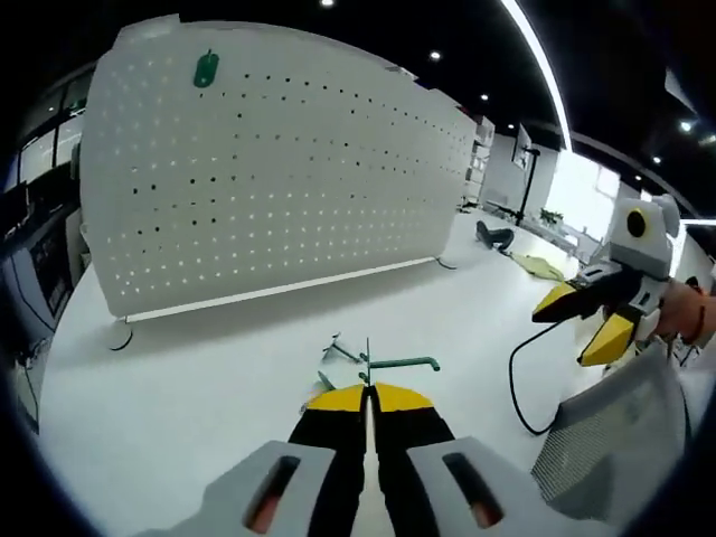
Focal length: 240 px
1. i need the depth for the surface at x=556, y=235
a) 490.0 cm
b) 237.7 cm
b
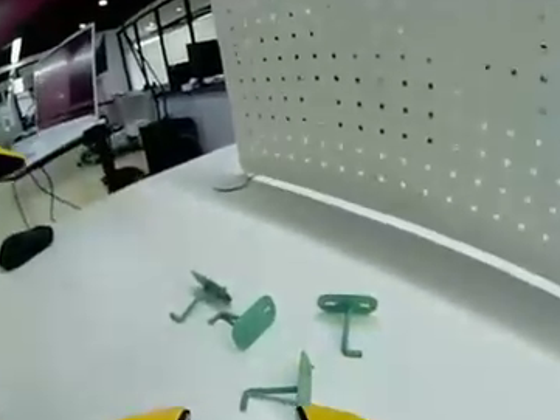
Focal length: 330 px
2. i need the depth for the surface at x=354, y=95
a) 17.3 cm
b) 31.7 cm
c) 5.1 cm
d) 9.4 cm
b
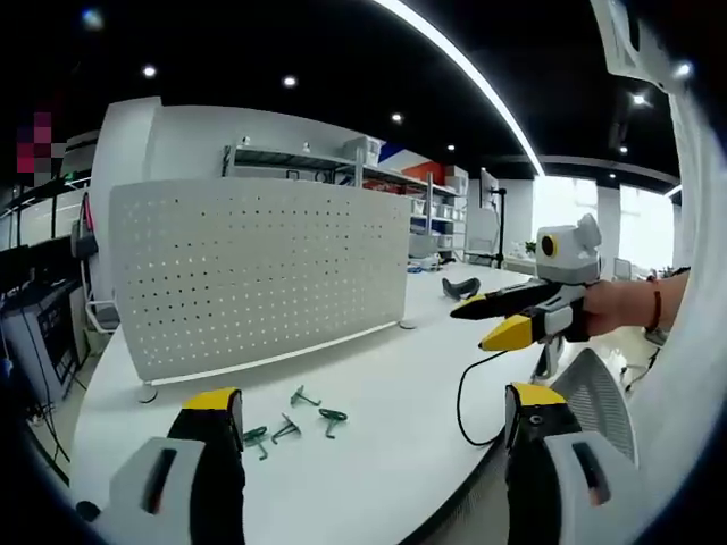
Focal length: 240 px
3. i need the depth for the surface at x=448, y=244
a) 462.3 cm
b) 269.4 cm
a
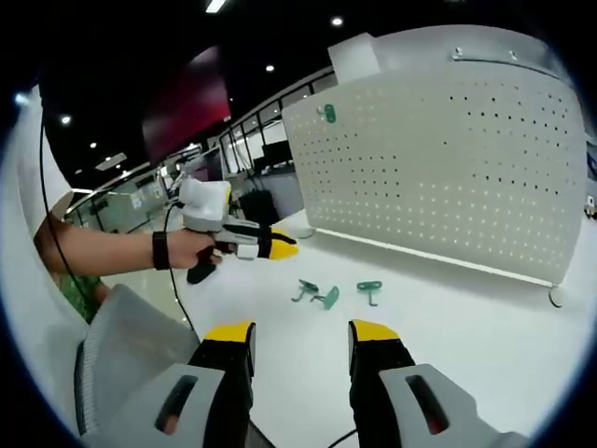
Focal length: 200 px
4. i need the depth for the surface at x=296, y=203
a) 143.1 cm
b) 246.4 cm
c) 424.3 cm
b
